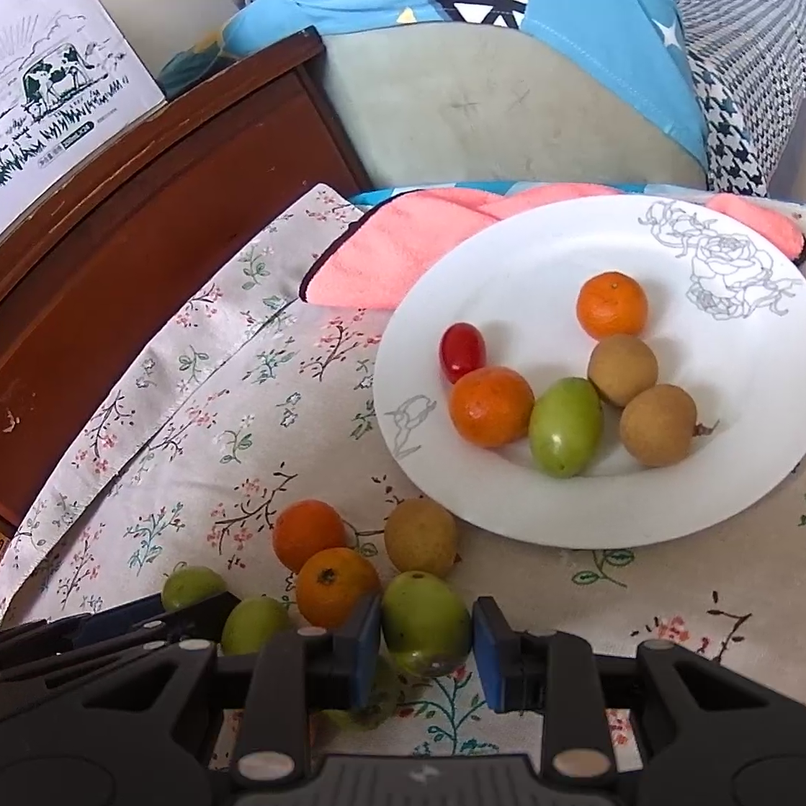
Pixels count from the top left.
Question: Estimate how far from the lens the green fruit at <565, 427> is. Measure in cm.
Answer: Somewhere near 17.7 centimetres.

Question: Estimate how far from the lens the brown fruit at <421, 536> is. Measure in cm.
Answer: Somewhere near 18.1 centimetres.

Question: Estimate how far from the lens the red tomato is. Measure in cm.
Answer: Somewhere near 22.3 centimetres.

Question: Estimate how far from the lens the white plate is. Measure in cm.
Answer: Somewhere near 15.8 centimetres.

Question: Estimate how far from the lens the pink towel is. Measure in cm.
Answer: Somewhere near 30.1 centimetres.

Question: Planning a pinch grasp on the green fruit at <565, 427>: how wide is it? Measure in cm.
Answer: Looks like 2.6 centimetres.

